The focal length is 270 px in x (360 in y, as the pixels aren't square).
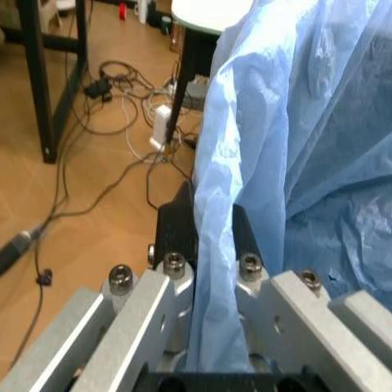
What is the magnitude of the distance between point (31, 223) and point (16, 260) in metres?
0.14

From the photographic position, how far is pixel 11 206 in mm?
995

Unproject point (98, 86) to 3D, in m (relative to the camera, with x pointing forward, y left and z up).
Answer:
(1.557, 0.591, 0.500)

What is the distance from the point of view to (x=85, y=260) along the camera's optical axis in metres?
0.94

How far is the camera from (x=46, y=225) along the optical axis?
98.4cm

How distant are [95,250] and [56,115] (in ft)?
1.99

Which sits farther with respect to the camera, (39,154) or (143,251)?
(39,154)

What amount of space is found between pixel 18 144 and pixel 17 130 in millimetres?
87

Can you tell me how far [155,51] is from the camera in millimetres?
2054

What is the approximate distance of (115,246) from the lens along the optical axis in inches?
39.49

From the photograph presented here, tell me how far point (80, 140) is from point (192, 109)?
70.8 centimetres

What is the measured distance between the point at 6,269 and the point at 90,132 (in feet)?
2.19

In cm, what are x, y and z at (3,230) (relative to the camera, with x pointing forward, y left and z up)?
(93.1, 72.5, -9.6)

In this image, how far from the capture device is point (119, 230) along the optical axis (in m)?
1.05

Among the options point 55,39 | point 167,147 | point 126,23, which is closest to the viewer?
point 167,147

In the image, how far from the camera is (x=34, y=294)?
0.83 metres

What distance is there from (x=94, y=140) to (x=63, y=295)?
661 mm

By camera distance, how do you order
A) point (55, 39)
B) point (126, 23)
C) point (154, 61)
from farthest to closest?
1. point (126, 23)
2. point (154, 61)
3. point (55, 39)

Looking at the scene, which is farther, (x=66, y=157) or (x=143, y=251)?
(x=66, y=157)

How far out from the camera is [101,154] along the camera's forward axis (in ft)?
4.17

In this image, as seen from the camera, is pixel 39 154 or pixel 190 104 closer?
pixel 39 154

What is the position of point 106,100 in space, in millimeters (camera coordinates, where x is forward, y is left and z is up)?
(1530, 531, 428)

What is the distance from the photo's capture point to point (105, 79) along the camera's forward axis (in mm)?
1613
